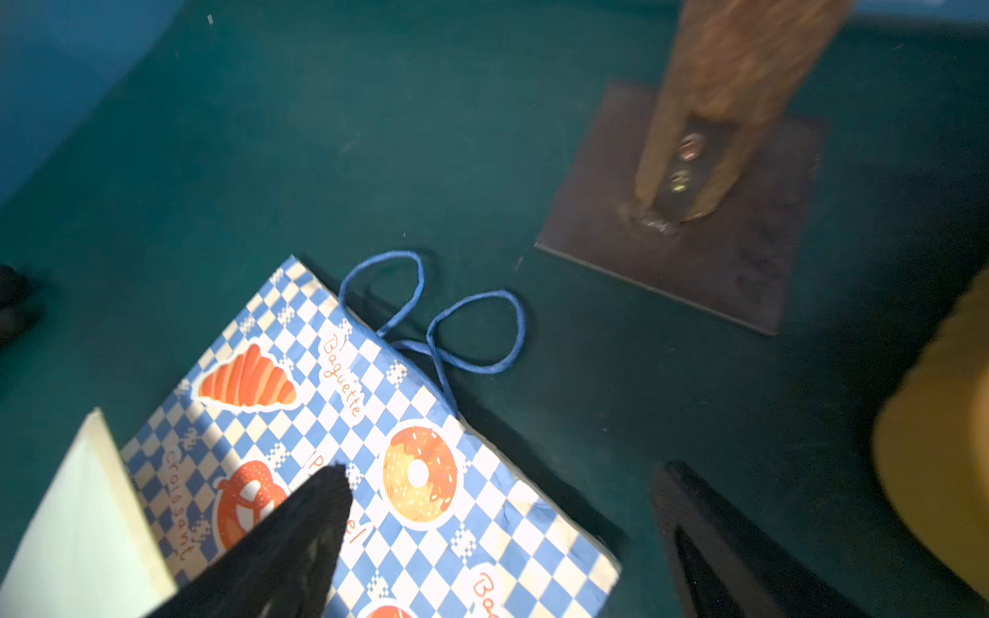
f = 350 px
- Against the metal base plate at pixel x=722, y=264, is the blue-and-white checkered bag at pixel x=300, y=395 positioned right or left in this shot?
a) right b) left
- b
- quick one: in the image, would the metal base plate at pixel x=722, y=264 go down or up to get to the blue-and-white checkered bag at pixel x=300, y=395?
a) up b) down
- b
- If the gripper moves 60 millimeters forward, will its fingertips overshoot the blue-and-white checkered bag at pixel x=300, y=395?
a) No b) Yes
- a
